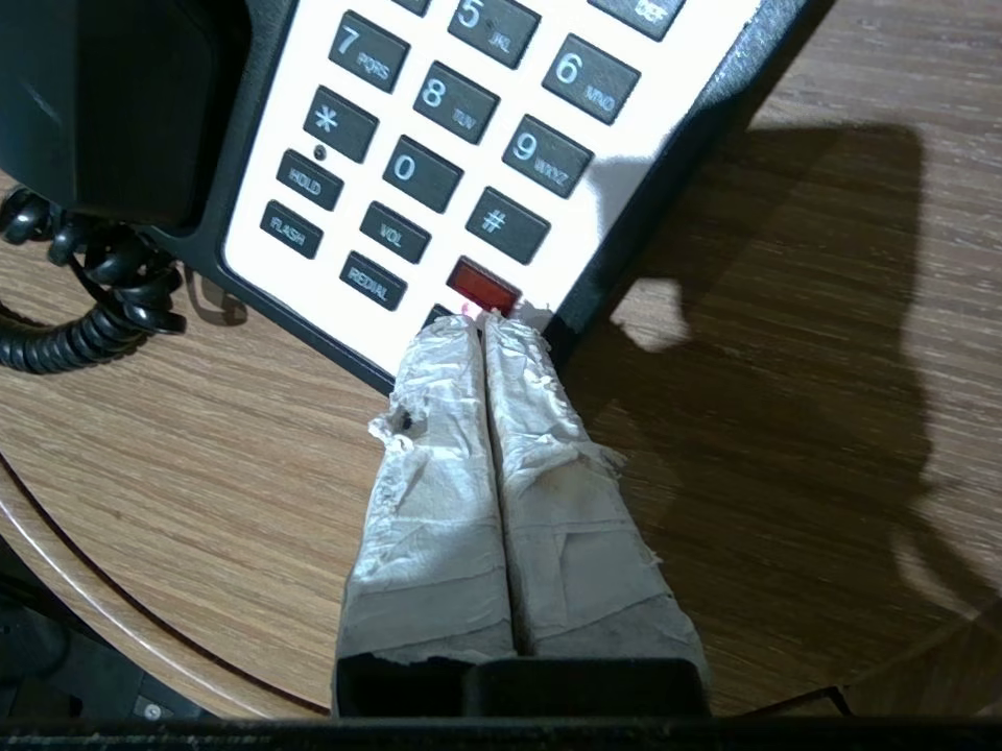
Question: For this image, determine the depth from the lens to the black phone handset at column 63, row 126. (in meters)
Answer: 0.119 meters

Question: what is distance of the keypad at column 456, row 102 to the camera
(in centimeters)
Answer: 11.7 centimeters

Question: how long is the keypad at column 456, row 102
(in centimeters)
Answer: 1.3 centimeters

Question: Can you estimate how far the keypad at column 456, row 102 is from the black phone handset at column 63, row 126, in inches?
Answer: 2.8 inches

